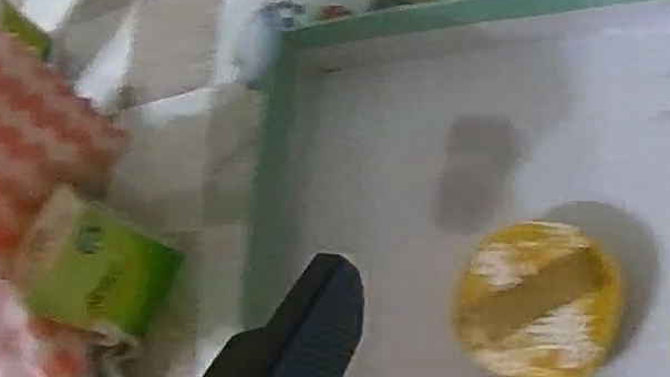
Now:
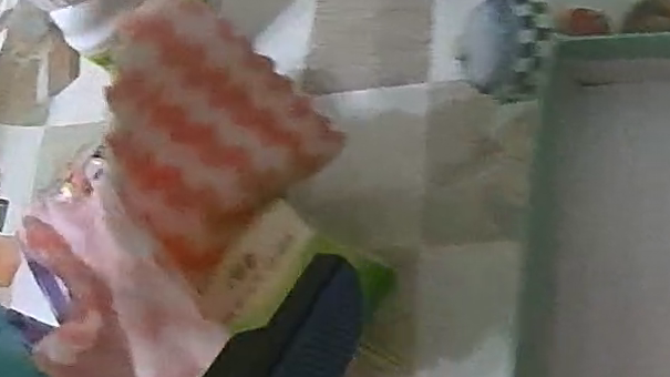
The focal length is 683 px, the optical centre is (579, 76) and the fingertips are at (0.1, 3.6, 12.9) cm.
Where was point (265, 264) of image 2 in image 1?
[50, 237]
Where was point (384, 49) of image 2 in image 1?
[181, 62]
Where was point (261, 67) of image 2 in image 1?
[49, 76]
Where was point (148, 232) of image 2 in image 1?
out of view
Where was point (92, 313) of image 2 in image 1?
out of view
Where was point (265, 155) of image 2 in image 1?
[59, 150]
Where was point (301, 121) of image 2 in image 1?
[88, 120]
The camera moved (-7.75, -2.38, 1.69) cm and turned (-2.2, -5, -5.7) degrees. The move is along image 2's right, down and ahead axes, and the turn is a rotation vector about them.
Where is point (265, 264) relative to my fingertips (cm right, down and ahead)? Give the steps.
Match in image 1: (50, 237)
Lens distortion: too large to triangulate
Depth by eye: about 17.4 cm
Right of the camera: about -8.9 cm
Down from the camera: about 5.4 cm
From the fingertips = (right, down, depth) - fingertips = (-8.9, 5.4, 17.4) - (0.1, 3.6, 12.9) = (-9.0, 1.8, 4.5) cm
Would the fingertips close on that exact spot? no
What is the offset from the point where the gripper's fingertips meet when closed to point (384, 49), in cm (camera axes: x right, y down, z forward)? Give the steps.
Match in image 1: (181, 62)
Lens distortion: too large to triangulate
Depth by eye: about 27.6 cm
Right of the camera: about -8.1 cm
Down from the camera: about -1.1 cm
From the fingertips = (right, down, depth) - fingertips = (-8.1, -1.1, 27.6) - (0.1, 3.6, 12.9) = (-8.2, -4.7, 14.7) cm
Would the fingertips close on that exact spot? no
